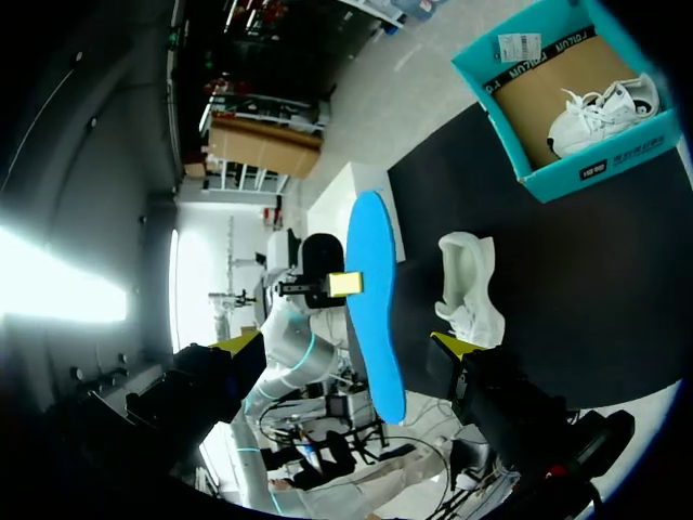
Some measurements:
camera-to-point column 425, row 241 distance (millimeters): 581
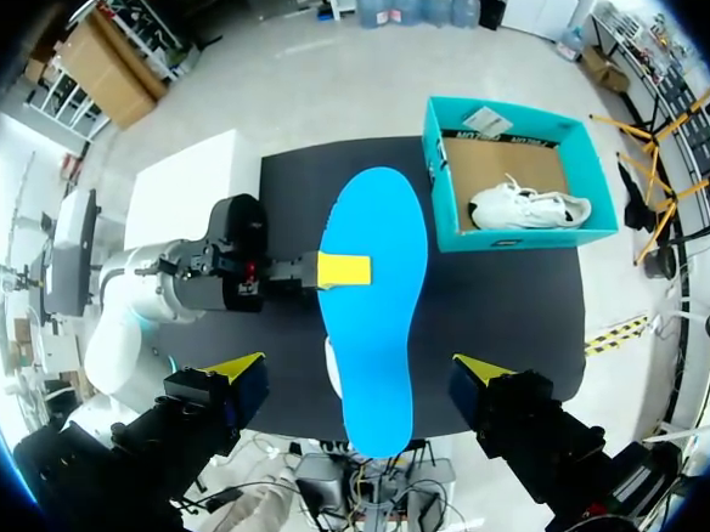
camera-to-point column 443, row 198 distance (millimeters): 435
